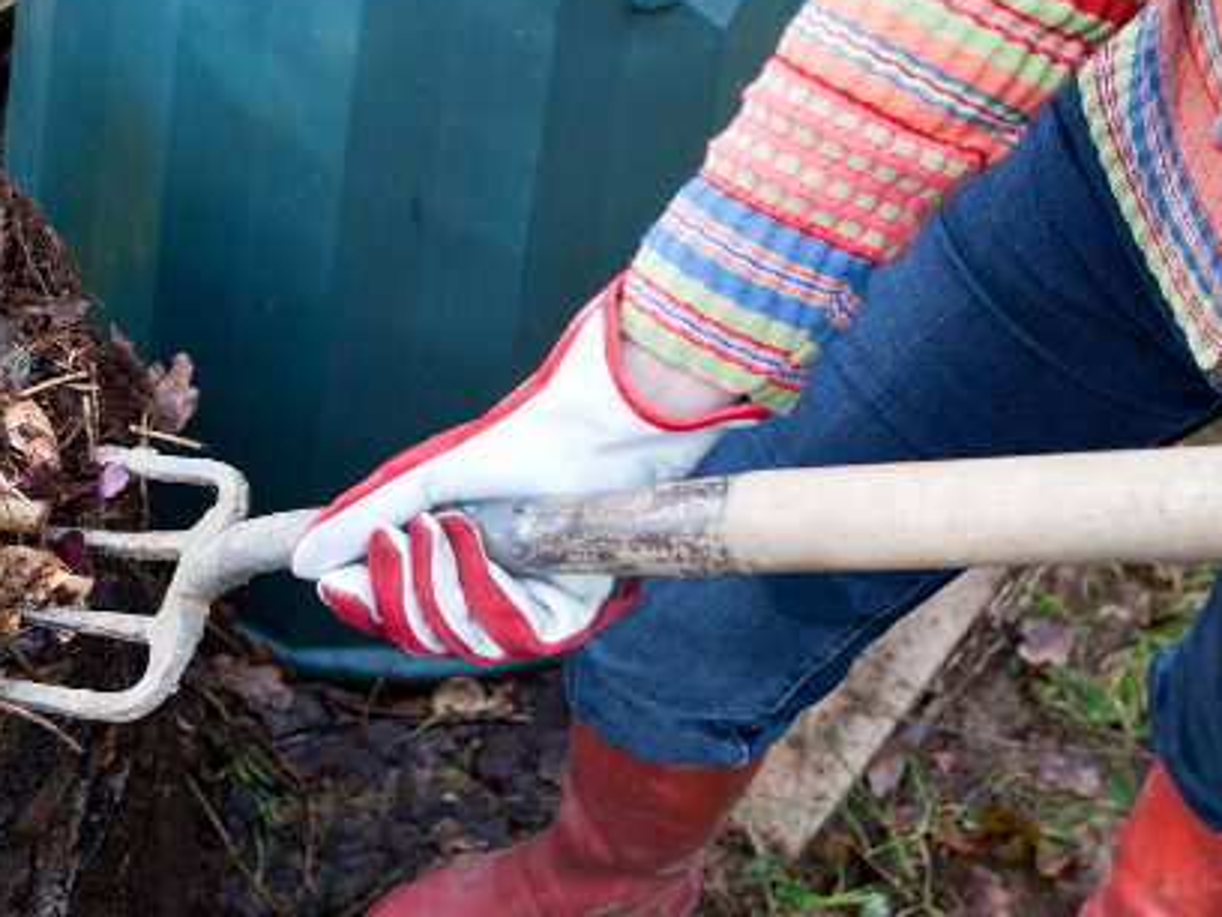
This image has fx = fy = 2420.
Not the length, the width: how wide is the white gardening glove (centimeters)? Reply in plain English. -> Just about 9.7 centimetres.
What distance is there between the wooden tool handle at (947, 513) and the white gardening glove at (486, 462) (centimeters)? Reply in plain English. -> I get 20.1 centimetres.
